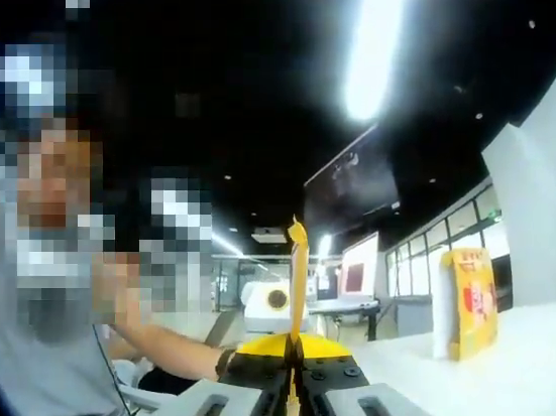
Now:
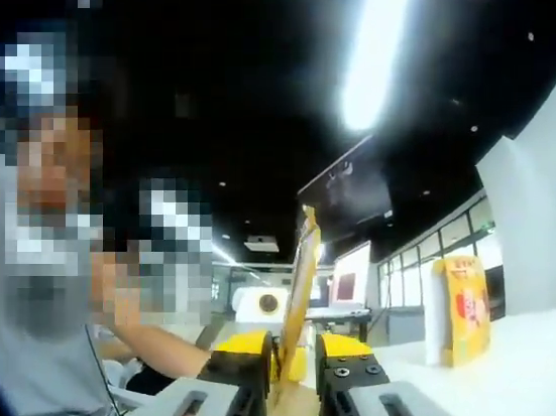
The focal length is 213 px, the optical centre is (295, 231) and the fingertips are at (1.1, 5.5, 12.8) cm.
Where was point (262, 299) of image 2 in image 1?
[271, 295]
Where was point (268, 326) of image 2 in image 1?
[278, 322]
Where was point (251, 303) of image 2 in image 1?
[260, 299]
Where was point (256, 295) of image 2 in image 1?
[265, 291]
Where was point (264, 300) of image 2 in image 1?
[273, 296]
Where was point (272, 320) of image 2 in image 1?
[282, 316]
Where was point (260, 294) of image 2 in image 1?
[269, 290]
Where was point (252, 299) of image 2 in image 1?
[261, 295]
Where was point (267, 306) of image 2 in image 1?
[276, 302]
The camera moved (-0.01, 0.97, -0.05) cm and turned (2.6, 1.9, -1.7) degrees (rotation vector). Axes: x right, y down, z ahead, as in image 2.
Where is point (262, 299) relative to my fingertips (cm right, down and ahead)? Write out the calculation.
In image 1: (271, 295)
Lens distortion: small
Corrected for the turn = (271, 295) rotated by (-2.6, -1.9, 1.7) degrees = (261, 305)
Parallax in y = 305 - 299 = 6 px, too small to triangulate
Estimated depth ≈ 26.0 cm
Right of the camera ≈ -4.2 cm
Down from the camera ≈ 8.7 cm
Offset = (right, down, depth) - fingertips = (-4.2, 8.7, 26.0) - (1.1, 5.5, 12.8) = (-5.3, 3.2, 13.2) cm
Between the fingers? no
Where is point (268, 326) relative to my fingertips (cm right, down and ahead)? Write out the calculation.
In image 1: (278, 322)
Lens distortion: too large to triangulate
Estimated depth ≈ 23.3 cm
Right of the camera ≈ -3.2 cm
Down from the camera ≈ 11.3 cm
Offset = (right, down, depth) - fingertips = (-3.2, 11.3, 23.3) - (1.1, 5.5, 12.8) = (-4.3, 5.8, 10.5) cm
Between the fingers? no
